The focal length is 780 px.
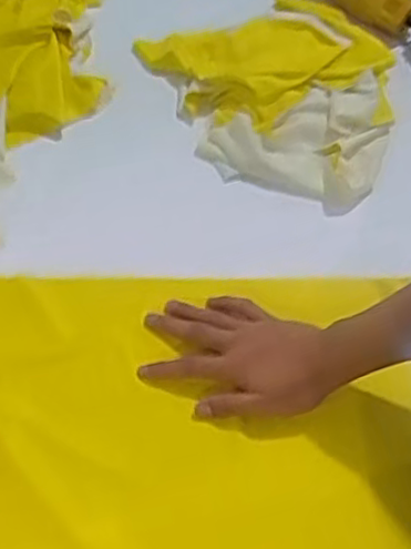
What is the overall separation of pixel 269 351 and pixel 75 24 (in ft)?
1.983

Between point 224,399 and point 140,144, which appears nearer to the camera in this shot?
point 224,399

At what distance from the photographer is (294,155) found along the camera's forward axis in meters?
0.925

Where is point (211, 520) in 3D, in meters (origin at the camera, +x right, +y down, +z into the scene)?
(0.005, 0.221, 0.688)

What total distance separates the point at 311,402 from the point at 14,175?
0.460 meters

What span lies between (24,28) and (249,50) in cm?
30.4

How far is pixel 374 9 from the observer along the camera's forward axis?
3.486 ft

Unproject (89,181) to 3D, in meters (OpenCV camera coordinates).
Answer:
(-0.139, -0.111, 0.947)

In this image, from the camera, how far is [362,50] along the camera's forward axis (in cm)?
101.4

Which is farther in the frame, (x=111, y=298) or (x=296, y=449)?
(x=111, y=298)

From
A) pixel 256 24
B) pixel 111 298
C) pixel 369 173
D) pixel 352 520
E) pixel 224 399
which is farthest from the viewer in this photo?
pixel 256 24

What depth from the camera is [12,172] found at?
3.101 feet

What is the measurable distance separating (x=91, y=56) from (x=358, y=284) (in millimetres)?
549

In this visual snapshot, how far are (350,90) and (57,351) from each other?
480mm

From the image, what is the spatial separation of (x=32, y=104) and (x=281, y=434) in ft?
1.688

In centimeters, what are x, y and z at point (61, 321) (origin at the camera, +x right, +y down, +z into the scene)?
(-14.8, 4.8, 80.6)

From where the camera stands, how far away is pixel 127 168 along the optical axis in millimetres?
963

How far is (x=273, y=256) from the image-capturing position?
886 millimetres

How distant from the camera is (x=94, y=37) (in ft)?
3.744

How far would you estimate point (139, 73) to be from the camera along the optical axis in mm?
1026

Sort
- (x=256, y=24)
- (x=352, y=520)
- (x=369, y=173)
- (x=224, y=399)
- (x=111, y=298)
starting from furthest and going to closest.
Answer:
(x=256, y=24)
(x=369, y=173)
(x=111, y=298)
(x=224, y=399)
(x=352, y=520)

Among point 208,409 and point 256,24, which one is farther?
point 256,24

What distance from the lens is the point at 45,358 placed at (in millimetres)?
784
